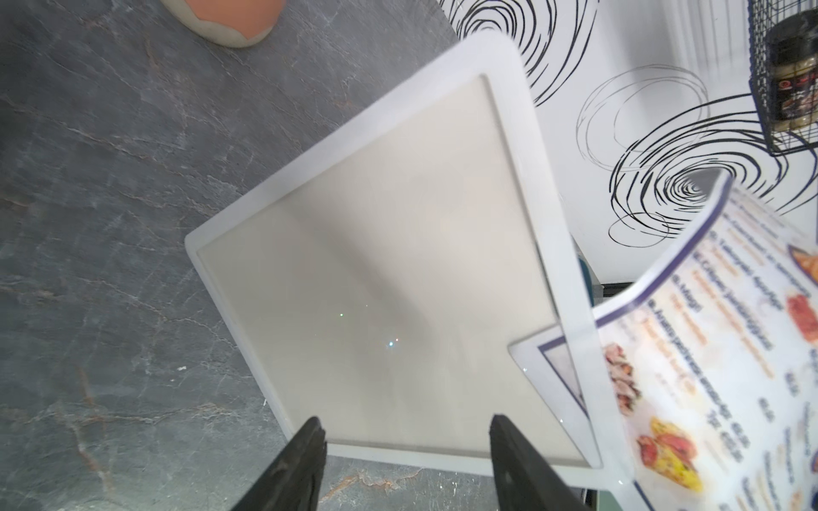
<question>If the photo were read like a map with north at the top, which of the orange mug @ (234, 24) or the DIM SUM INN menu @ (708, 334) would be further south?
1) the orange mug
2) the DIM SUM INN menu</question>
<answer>2)</answer>
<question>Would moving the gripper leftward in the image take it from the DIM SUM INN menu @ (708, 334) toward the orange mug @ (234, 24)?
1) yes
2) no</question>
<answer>1)</answer>
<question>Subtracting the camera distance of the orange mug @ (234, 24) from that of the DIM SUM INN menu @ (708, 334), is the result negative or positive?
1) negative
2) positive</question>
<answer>1)</answer>
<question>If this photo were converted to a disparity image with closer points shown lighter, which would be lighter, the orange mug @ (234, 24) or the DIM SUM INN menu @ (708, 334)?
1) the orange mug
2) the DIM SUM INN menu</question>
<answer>2)</answer>
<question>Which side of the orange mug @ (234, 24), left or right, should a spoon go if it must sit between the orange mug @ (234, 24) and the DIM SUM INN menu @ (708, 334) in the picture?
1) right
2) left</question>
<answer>1)</answer>
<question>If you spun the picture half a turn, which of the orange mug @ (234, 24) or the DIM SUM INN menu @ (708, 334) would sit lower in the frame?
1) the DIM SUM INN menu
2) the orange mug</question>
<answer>2)</answer>
